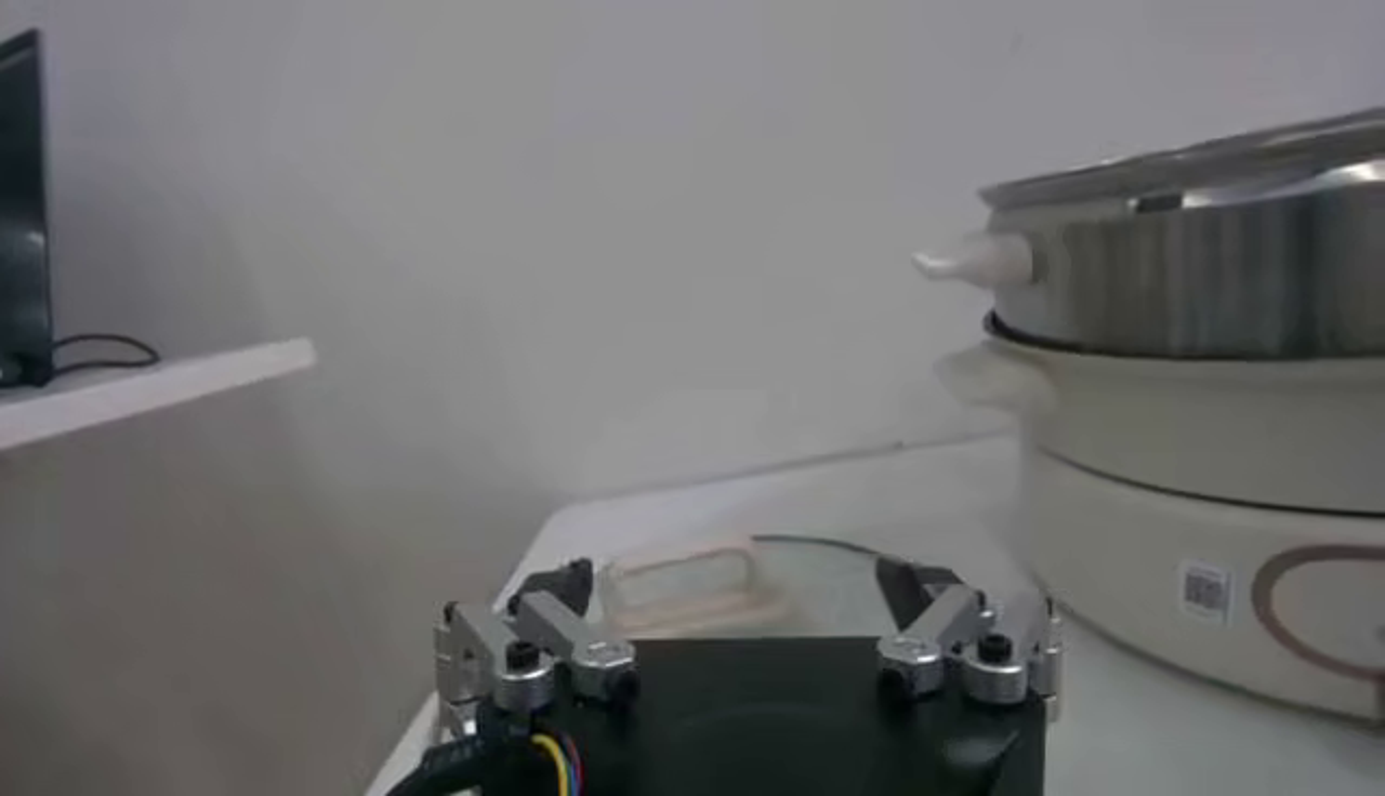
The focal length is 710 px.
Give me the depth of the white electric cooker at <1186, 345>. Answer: about 26.4cm
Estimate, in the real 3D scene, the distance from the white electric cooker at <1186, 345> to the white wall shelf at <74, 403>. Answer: about 47.2cm
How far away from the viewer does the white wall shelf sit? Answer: about 32.2cm
